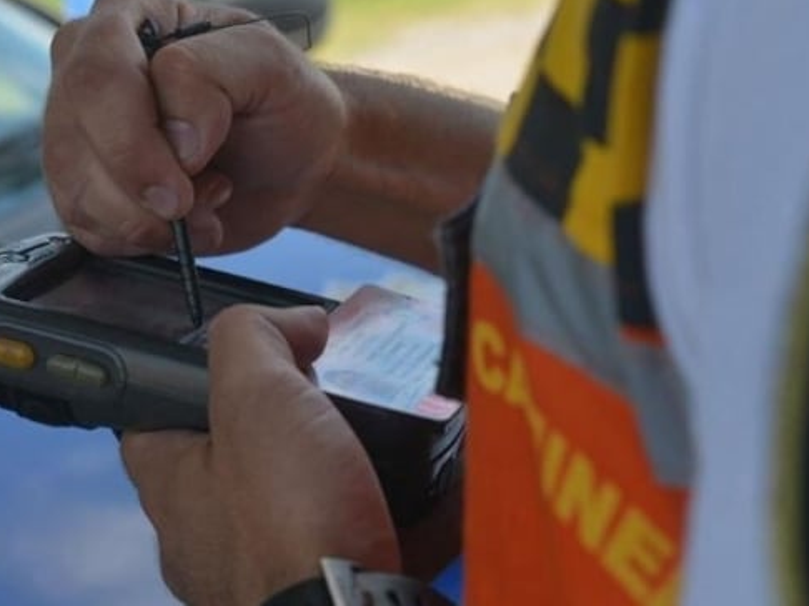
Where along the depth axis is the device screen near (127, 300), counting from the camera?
It's roughly 102.8 cm from the lens.
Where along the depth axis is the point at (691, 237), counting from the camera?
It's roughly 65.9 cm from the lens.
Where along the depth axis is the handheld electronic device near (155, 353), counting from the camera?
It's roughly 97.0 cm from the lens.
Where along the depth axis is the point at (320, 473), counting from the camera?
It's roughly 87.8 cm from the lens.
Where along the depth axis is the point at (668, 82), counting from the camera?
It's roughly 66.2 cm from the lens.
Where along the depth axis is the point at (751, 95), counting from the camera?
It's roughly 64.5 cm from the lens.
